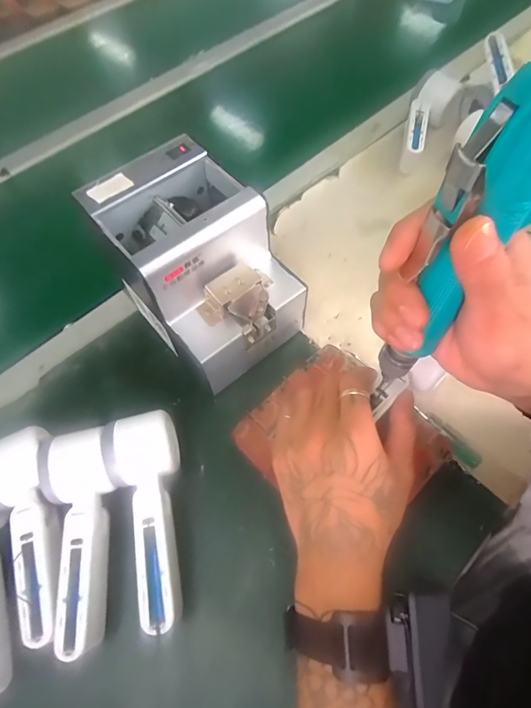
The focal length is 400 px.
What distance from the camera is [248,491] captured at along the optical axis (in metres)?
0.39

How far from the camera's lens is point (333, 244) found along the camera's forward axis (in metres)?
0.49

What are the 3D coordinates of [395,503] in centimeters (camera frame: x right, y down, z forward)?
(8.7, 10.0, 26.9)

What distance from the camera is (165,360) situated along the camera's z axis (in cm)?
43.6

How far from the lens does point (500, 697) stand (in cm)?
34.3

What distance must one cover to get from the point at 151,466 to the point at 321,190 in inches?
15.86

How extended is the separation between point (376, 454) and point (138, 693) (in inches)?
10.38

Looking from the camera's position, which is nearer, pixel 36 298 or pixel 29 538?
pixel 29 538

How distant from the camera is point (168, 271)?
1.039ft

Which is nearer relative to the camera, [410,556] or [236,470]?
[410,556]

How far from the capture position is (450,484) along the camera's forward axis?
38.8 centimetres

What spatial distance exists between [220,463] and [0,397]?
236 mm

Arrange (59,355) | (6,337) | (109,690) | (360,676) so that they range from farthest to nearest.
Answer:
(6,337) → (59,355) → (109,690) → (360,676)

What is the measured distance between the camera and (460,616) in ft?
1.36

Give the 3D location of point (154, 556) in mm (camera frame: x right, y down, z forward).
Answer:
(-85, 155, 306)

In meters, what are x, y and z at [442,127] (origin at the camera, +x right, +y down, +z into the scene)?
(0.257, -0.330, 0.582)

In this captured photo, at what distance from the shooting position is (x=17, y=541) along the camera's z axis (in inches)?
12.21

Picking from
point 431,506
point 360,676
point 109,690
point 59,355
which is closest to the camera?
point 360,676

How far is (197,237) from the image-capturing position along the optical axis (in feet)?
1.06

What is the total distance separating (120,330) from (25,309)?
0.934ft

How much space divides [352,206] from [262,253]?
0.21 metres

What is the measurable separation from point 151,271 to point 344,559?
24.5cm

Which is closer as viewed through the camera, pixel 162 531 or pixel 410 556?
pixel 162 531
